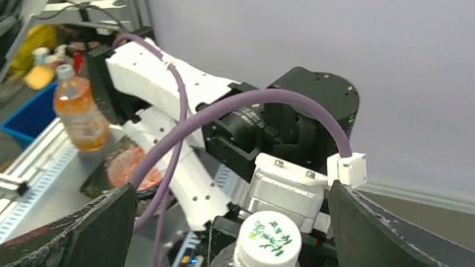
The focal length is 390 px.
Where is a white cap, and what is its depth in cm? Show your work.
Location: (267, 249)
Endpoints: (237, 243), (296, 258)
Apparent size = √((296 − 237)² + (258 − 243)²) = 61 px
Actual size ≈ 2.8 cm
Distance = focal length × actual size / apparent size = 390 × 2.8 / 61 = 17.9 cm
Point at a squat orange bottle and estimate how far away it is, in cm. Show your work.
Location: (86, 124)
Endpoints: (58, 67), (97, 149)
Apparent size = √((97 − 58)² + (149 − 67)²) = 91 px
Actual size ≈ 20.1 cm
Distance = focal length × actual size / apparent size = 390 × 20.1 / 91 = 86.1 cm
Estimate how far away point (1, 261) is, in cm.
7.7
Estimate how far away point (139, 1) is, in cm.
71.3
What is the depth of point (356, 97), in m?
0.291
